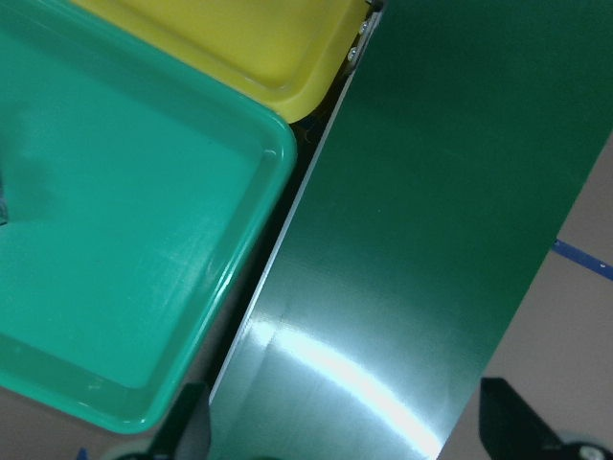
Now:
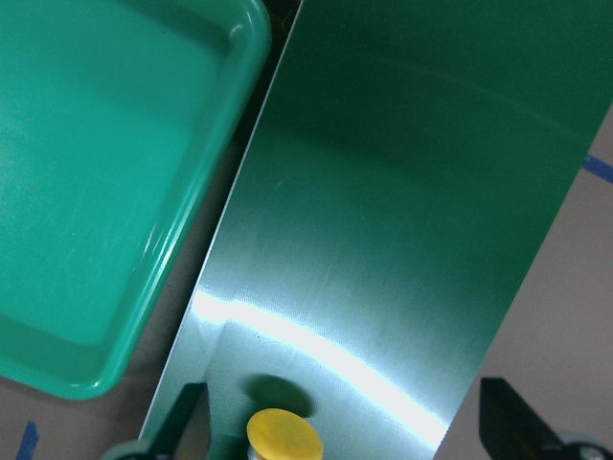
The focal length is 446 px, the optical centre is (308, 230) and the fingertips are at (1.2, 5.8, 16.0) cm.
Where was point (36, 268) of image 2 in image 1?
[97, 323]
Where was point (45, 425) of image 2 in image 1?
[95, 452]
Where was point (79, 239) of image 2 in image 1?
[133, 301]
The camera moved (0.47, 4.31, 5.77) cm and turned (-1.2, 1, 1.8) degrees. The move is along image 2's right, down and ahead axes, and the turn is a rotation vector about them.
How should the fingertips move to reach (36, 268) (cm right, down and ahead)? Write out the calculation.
Same point in image 1: (97, 323)
Lens distortion: small
Without the rotation = (97, 323) rotated by (1.2, -1, -1.8) degrees = (91, 321)
Parallax in x = 91 - 36 = 55 px
Pixels from centre = 91 - 308 = -217 px
Depth = (focal length * move right - pixels from centre * move ahead) / parallax = (446 * 0.47 - (-217) * 5.77) / 55 = (209.62 - (-1252.09)) / 55 = 1461.71 / 55 = 26.6 cm
Right of the camera = (x - centre x) * depth / focal length = (36 - 308) * 26.6 / 446 = -16.2 cm
Down from the camera = (y - centre y) * depth / focal length = (268 - 230) * 26.6 / 446 = 2.3 cm
Offset = (right, down, depth) - fingertips = (-16.2, 2.3, 26.6) - (1.2, 5.8, 16.0) = (-17.4, -3.5, 10.6) cm
Between the fingers? no
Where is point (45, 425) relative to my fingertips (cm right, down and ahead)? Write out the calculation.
Same point in image 1: (95, 452)
Lens distortion: small
Without the rotation = (95, 452) rotated by (1.2, -1, -1.8) degrees = (95, 449)
Parallax in x = 95 - 45 = 50 px
Pixels from centre = 95 - 308 = -213 px
Depth = (focal length * move right - pixels from centre * move ahead) / parallax = (446 * 0.47 - (-213) * 5.77) / 50 = (209.62 - (-1229.01)) / 50 = 1438.63 / 50 = 28.8 cm
Right of the camera: about -17.1 cm
Down from the camera: about 12.7 cm
Offset = (right, down, depth) - fingertips = (-17.1, 12.7, 28.8) - (1.2, 5.8, 16.0) = (-18.3, 6.9, 12.8) cm
Between the fingers? no
